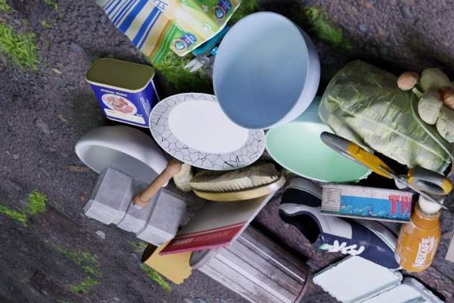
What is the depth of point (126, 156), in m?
1.220
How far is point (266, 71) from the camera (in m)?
0.860
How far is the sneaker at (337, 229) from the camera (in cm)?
114.3
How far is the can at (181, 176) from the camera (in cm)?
125.8
